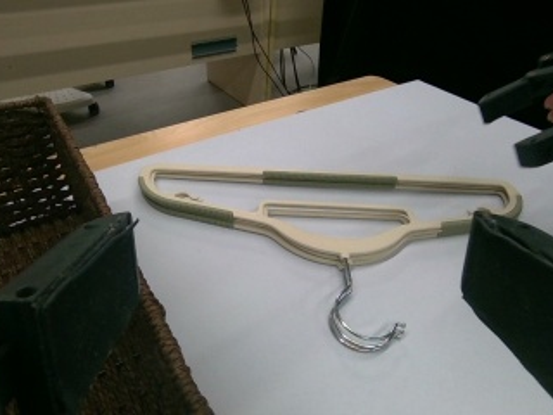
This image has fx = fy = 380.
- How far is it from the surface at (458, 113) over to the surface at (192, 178), in mm? Leave out the unit.
= 439
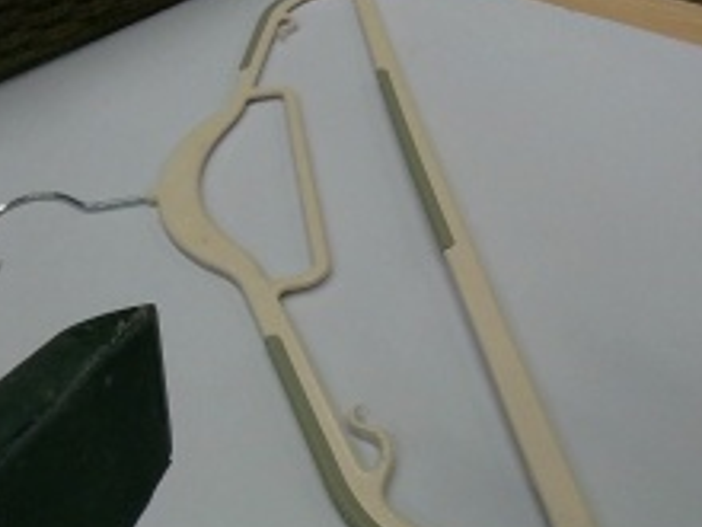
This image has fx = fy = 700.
- How far is it from the surface at (27, 68) over to the surface at (697, 154), in mm? Leave out the unit.
= 381
